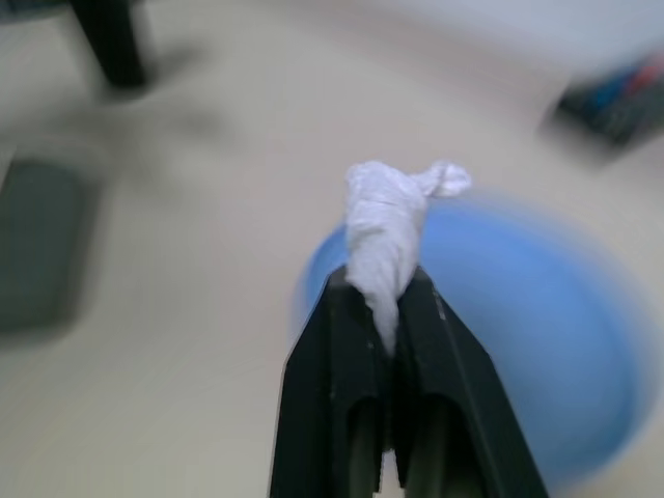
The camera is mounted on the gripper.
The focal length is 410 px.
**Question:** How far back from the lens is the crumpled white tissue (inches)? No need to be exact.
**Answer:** 3 inches

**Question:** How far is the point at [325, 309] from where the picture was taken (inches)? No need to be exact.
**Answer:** 3 inches

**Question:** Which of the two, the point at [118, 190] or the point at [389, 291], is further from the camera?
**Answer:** the point at [118, 190]

